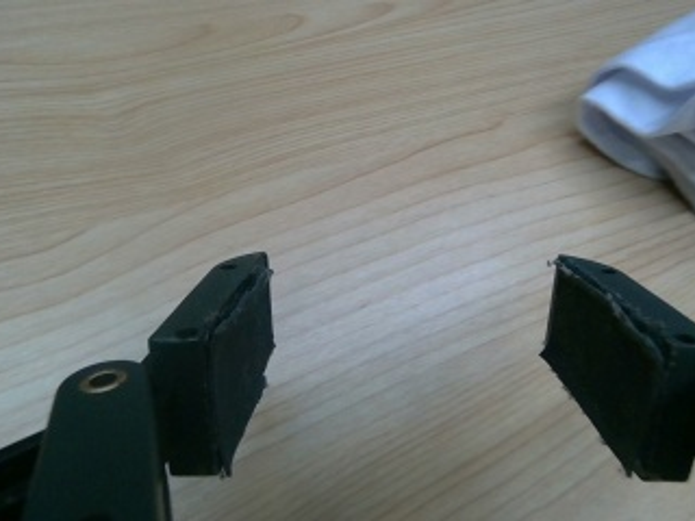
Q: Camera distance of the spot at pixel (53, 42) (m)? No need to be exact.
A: 0.19
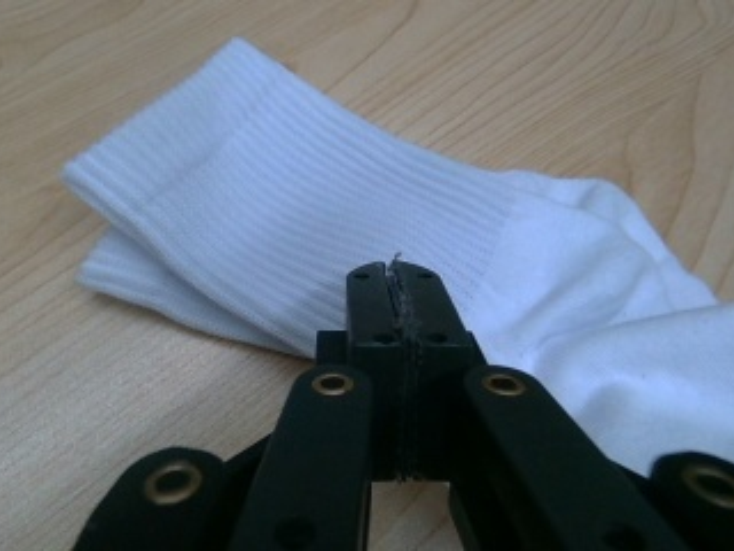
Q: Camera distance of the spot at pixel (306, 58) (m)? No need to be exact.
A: 0.17
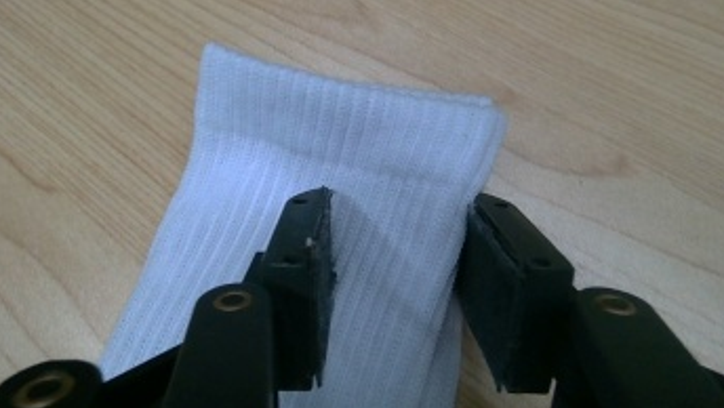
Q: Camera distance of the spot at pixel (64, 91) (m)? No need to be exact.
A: 0.13
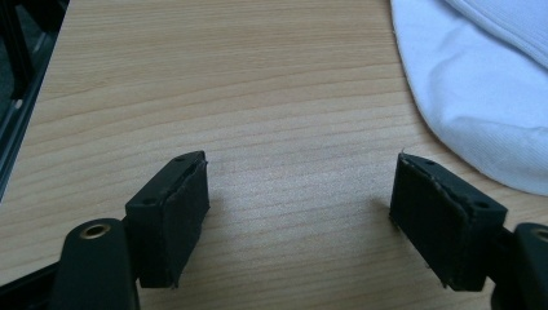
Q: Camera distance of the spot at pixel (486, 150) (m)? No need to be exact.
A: 0.11
